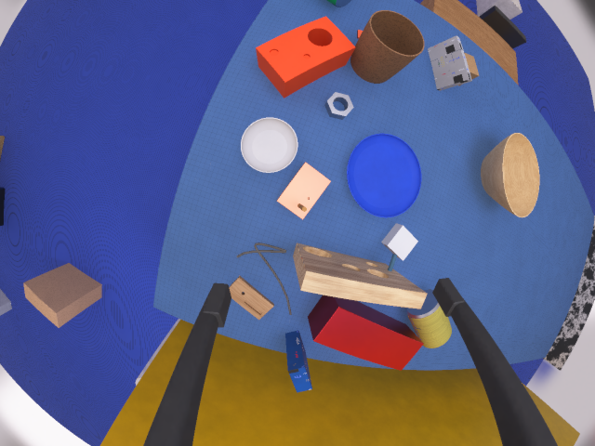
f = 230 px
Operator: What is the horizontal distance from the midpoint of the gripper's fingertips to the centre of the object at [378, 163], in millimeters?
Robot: 167 mm
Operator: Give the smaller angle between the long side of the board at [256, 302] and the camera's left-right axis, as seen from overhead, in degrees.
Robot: 44°
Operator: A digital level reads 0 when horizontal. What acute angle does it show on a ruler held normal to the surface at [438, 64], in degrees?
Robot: 17°
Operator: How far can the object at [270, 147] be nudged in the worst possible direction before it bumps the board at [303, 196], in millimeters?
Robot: 17 mm
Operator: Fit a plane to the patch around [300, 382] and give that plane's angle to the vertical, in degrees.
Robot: 90°
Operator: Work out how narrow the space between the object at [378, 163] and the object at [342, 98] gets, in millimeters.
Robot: 46 mm
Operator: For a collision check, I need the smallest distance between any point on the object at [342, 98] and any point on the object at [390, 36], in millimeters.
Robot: 56 mm
